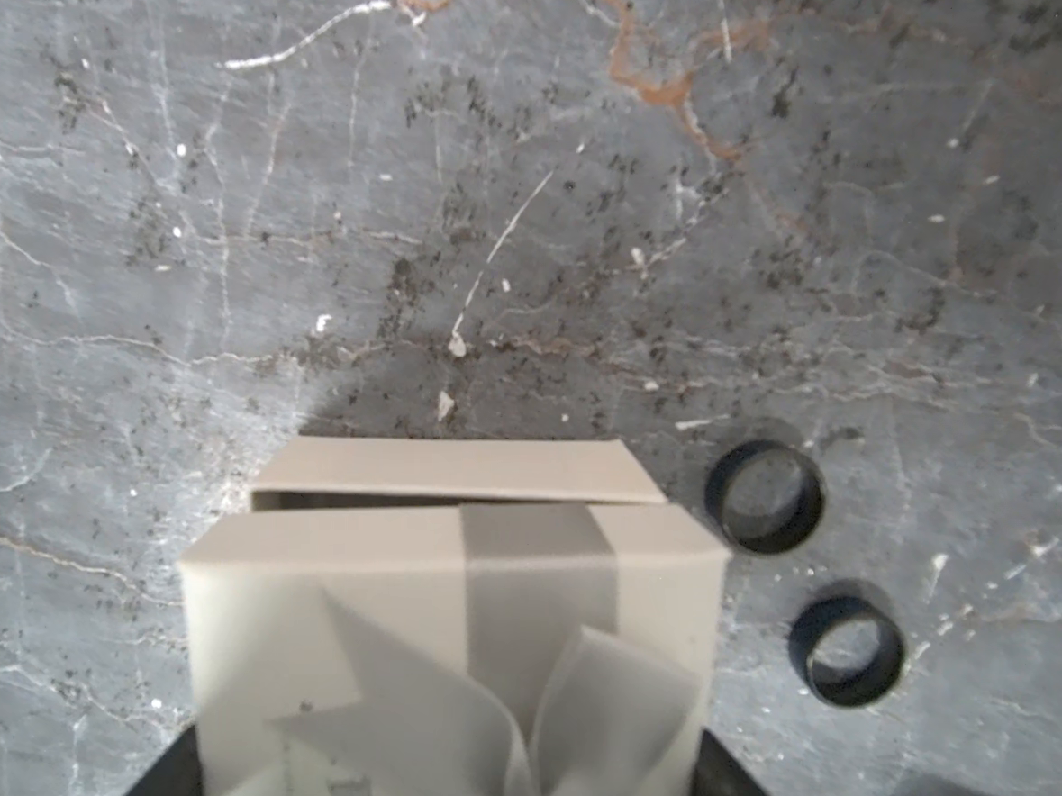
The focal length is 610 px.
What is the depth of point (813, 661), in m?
0.141
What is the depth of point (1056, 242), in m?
0.122
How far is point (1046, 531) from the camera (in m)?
0.136
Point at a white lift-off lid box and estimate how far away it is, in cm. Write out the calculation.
Position in the image: (449, 616)
Edges: (194, 693), (706, 693)
Size in pixels = 706 − 194 = 512 px
Actual size ≈ 6.7 cm
Depth = focal length × actual size ÷ size in pixels = 610 × 6.7 ÷ 512 = 8.0 cm
